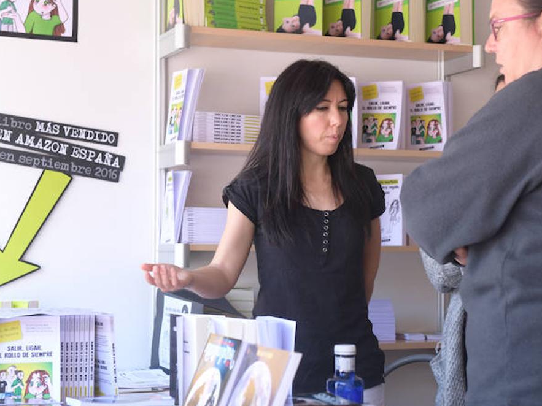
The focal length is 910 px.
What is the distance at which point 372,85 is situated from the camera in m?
3.52

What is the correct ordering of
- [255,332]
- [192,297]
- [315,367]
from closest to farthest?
[255,332] → [315,367] → [192,297]

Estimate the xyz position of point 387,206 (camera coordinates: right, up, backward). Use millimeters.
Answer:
(443, -15, -3449)

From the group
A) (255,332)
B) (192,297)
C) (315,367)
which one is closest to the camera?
(255,332)

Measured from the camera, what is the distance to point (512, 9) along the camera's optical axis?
163 centimetres

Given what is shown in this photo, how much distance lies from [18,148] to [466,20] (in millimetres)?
1769

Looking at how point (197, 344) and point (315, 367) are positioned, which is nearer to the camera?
point (197, 344)

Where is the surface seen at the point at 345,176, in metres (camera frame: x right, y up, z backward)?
(0.21, 0.07, -2.52)

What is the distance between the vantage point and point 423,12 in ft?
11.8

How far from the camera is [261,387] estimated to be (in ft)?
4.20

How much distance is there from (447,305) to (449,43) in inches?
42.1

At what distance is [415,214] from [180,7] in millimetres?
1830

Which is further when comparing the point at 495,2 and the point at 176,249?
the point at 176,249

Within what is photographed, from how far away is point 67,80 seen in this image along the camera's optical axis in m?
3.28

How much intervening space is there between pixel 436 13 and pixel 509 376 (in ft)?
7.76

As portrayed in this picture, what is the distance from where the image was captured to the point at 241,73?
349cm

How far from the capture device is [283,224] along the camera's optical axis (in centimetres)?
236

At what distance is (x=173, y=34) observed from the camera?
10.4ft

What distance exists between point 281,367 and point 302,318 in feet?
3.54

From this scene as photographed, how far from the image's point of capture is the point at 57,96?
3266 millimetres

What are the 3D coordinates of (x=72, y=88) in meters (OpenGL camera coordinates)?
(-0.71, 0.41, -3.28)

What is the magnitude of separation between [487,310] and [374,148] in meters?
1.98

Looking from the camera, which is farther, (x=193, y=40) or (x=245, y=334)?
(x=193, y=40)
